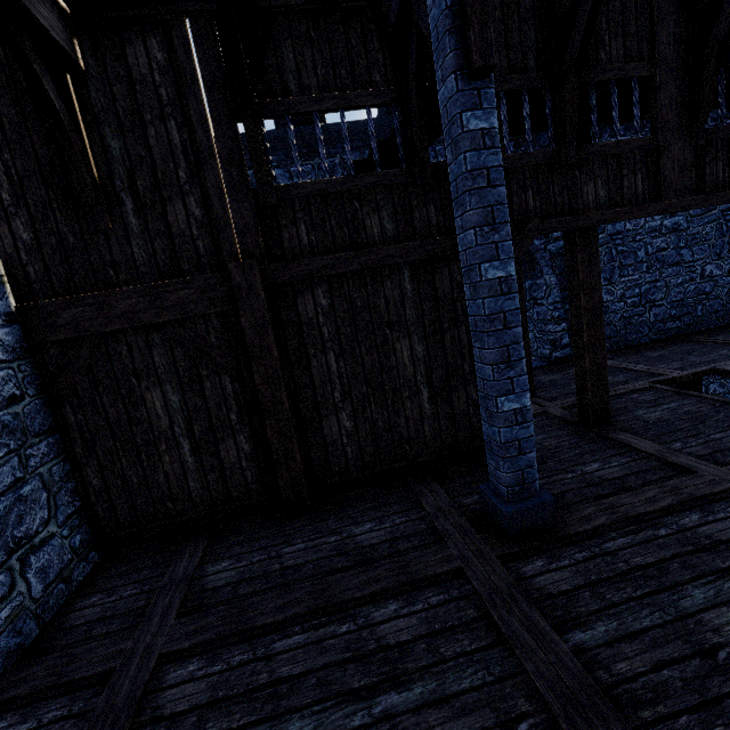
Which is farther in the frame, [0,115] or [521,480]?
[0,115]

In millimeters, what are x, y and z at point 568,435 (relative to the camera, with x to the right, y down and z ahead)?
(3140, 1082, 5629)

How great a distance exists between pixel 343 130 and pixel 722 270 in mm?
12150

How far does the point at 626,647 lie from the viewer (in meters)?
2.42

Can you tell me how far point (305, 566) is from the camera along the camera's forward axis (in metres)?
3.77

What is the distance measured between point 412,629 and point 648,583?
6.19ft

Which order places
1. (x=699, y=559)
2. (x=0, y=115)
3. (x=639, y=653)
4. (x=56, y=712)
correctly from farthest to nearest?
(x=0, y=115) > (x=699, y=559) > (x=56, y=712) > (x=639, y=653)

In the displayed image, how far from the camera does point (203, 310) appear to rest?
435 cm

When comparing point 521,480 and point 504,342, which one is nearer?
point 504,342

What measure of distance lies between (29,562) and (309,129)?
10113mm

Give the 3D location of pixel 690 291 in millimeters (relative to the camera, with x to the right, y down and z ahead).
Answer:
(9277, -2096, 10398)

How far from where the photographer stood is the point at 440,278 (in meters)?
4.81

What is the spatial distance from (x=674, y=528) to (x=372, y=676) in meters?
3.00

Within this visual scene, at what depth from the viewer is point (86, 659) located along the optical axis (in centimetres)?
307

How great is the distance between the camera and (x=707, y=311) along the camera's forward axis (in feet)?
34.7

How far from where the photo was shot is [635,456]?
4.68 metres

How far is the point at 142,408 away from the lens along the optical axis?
14.5ft

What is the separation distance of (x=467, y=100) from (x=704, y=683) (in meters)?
4.28

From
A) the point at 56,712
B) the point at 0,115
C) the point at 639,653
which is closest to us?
the point at 639,653

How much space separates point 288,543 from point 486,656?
2.40 meters

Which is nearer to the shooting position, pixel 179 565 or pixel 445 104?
pixel 445 104

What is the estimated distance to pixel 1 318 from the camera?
3.84m

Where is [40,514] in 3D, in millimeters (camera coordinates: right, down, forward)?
(-3395, 1569, 3818)
